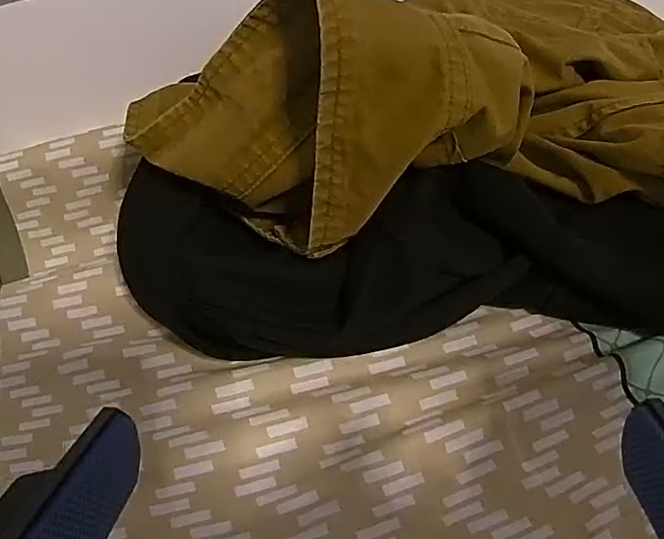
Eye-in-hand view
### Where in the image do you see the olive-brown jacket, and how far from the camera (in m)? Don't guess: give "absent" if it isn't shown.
(571, 98), 0.271m

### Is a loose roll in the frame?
no

